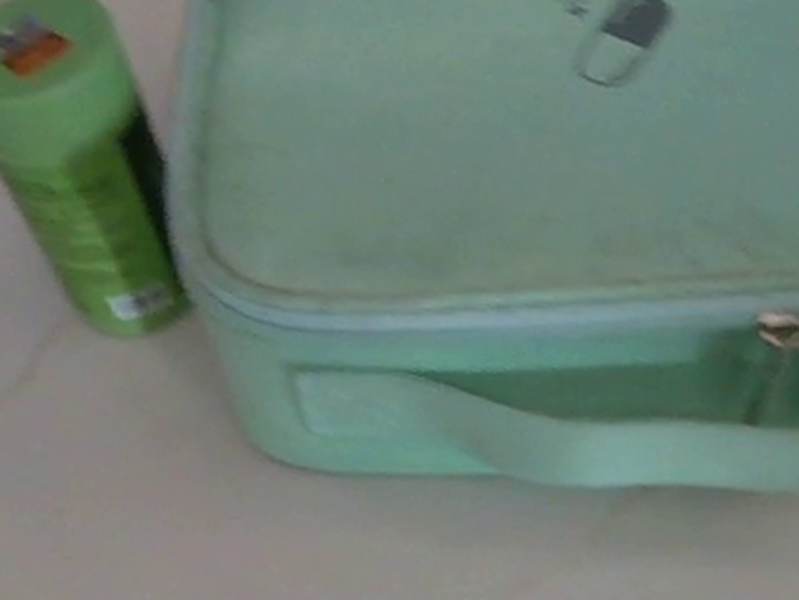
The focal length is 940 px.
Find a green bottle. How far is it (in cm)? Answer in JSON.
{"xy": [62, 157], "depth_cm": 26.5}
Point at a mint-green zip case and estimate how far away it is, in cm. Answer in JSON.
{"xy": [646, 157], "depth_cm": 24.0}
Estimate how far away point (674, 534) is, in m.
0.28
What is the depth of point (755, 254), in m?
0.22
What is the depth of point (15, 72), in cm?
25.4
